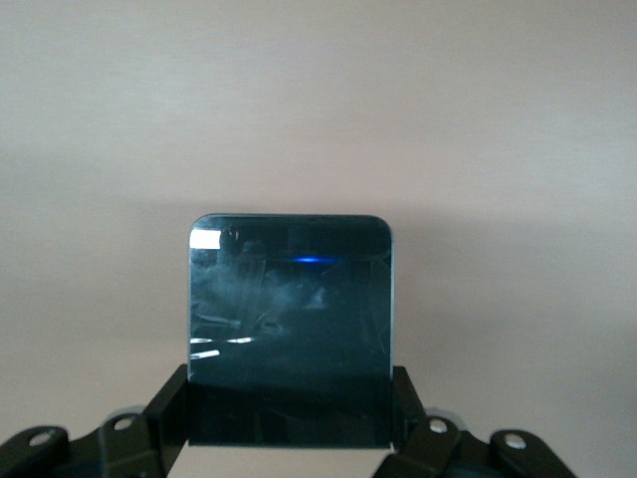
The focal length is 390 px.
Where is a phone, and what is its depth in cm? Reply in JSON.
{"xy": [293, 291], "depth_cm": 13.9}
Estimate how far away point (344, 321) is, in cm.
13.9
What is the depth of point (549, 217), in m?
0.23
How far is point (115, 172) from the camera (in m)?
0.22
